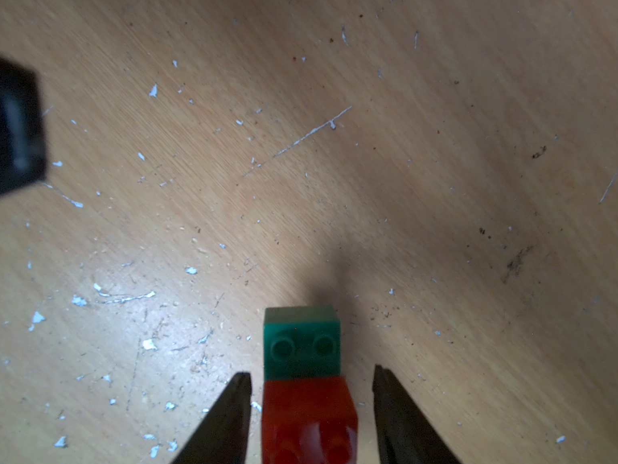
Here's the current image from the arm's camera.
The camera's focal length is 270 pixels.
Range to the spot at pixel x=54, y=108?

158 mm

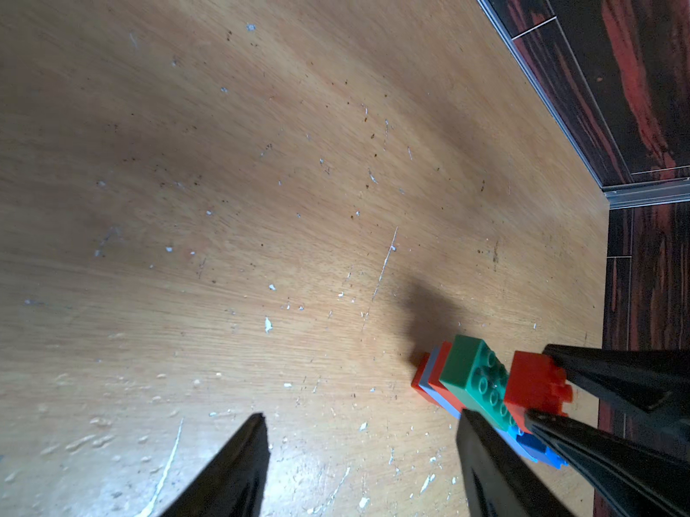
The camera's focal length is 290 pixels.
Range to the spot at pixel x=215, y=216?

161 mm

